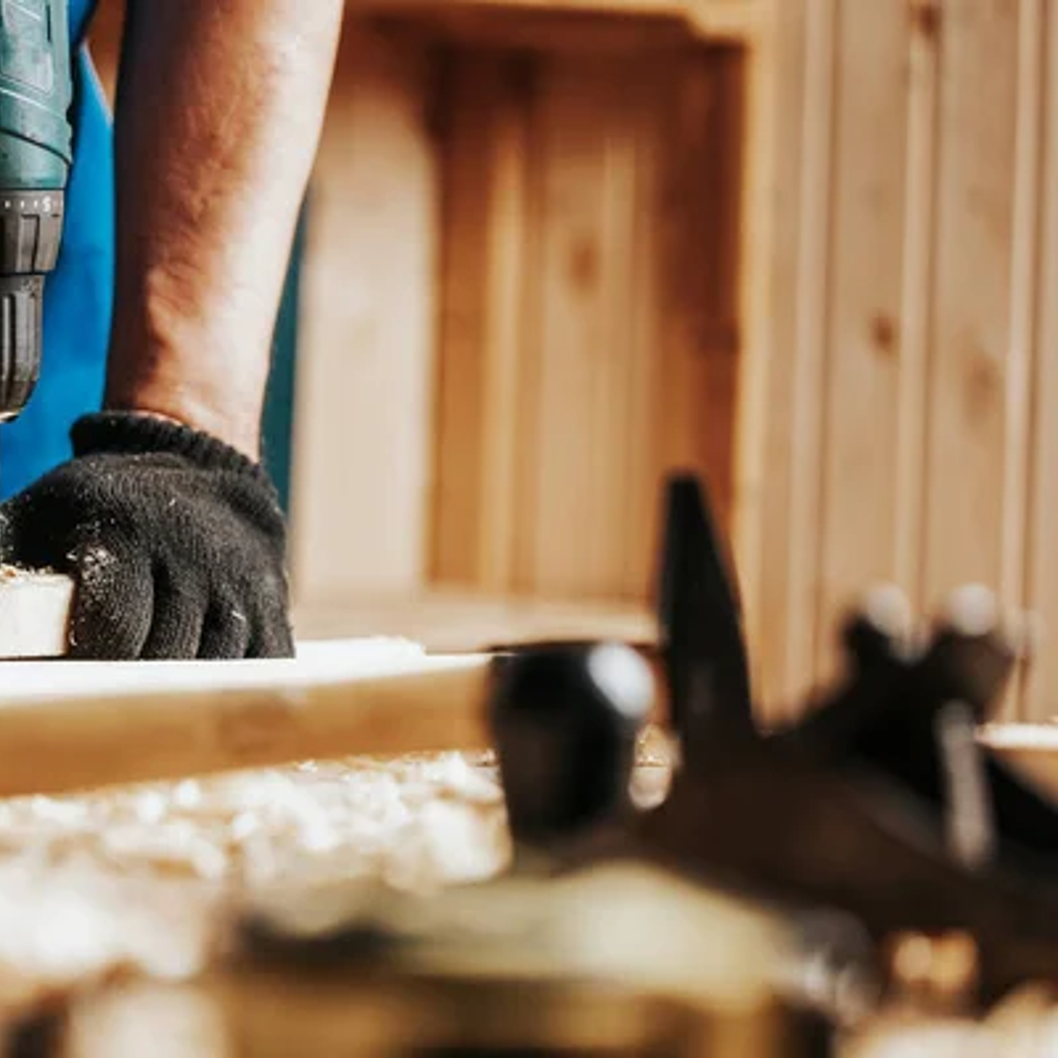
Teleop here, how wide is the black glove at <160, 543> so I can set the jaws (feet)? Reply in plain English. The physical width of the black glove at <160, 543> comes out to 0.3 feet.
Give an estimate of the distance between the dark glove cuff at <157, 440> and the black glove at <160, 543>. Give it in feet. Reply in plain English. The straight-line distance between the dark glove cuff at <157, 440> and the black glove at <160, 543> is 0.5 feet.
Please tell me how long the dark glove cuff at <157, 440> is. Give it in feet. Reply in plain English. Along its longest axis, the dark glove cuff at <157, 440> measures 0.3 feet.
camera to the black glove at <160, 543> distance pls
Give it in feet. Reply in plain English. Measured from the camera, the black glove at <160, 543> is 4.3 feet away.
